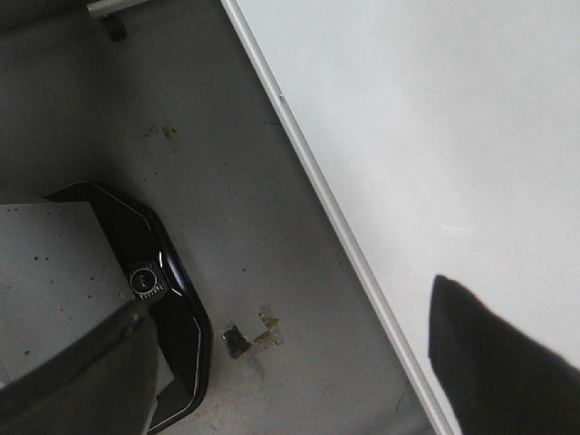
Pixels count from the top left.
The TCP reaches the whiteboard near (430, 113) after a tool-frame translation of 10 centimeters to the right, 2 centimeters up and 24 centimeters forward.
